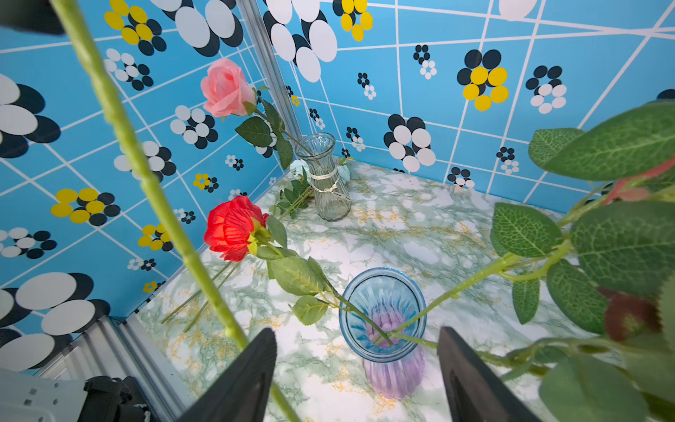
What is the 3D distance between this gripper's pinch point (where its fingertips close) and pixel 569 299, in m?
0.123

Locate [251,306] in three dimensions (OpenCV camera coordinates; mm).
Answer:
(-226, 212, 536)

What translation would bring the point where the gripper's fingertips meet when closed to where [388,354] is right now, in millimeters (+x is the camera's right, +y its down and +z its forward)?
(40, 96, 155)

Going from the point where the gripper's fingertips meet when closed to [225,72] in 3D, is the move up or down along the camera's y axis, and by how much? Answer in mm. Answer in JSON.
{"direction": "up", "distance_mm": 200}

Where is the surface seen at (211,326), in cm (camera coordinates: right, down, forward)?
(-30.8, 24.8, 52.0)

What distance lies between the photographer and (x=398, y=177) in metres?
0.766

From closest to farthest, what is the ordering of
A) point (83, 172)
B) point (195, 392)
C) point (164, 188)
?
point (195, 392), point (83, 172), point (164, 188)

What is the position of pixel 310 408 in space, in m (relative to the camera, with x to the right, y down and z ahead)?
(-0.067, 0.319, 0.397)

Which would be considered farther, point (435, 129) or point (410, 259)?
point (435, 129)

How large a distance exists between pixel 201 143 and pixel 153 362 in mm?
504

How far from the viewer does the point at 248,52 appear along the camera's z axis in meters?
0.704

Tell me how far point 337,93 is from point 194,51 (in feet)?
1.237

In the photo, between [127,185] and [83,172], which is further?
[127,185]

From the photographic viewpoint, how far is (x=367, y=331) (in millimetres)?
289

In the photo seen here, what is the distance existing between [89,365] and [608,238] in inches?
33.47

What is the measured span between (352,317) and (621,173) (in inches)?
10.13

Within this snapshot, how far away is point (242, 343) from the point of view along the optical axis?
129mm

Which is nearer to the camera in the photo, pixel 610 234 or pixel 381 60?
pixel 610 234

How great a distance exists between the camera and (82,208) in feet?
1.652

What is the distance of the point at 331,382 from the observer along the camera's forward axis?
1.370ft

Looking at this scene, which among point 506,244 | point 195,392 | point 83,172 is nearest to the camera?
point 506,244

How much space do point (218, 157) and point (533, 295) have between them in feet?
2.620

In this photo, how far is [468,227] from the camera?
0.600 meters

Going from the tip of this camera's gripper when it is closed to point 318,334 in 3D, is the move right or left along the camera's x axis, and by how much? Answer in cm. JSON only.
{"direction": "left", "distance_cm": 6.6}

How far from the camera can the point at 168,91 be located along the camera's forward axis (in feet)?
1.874

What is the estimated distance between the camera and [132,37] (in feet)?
1.622

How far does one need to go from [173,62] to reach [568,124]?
87.5cm
